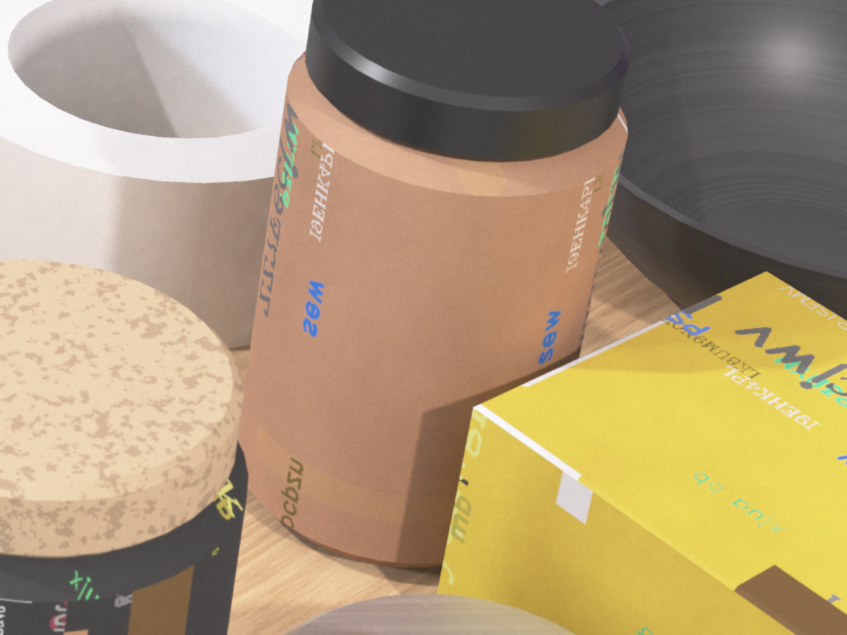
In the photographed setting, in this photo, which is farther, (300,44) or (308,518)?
(300,44)

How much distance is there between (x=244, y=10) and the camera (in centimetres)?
71.8

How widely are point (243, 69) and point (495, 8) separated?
161 millimetres

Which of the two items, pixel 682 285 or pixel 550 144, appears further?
pixel 682 285

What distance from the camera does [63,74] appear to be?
0.723 metres

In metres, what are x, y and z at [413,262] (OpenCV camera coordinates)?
(-0.002, -0.011, 0.563)

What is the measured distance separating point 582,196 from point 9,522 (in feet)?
0.571

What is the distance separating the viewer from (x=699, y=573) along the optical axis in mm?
533

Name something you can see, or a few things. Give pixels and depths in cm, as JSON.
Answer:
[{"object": "jar", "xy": [423, 252], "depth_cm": 56.1}]

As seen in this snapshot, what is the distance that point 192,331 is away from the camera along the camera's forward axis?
18.60 inches

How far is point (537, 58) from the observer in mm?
563

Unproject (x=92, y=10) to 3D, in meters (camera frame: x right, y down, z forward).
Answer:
(-0.085, -0.079, 0.718)

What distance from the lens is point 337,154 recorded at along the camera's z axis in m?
0.560

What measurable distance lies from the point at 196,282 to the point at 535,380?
0.379 feet

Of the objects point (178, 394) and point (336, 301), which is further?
point (336, 301)

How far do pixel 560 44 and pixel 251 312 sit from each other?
0.442ft

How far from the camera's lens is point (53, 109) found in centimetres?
66.1

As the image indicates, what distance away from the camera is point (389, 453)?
589 mm
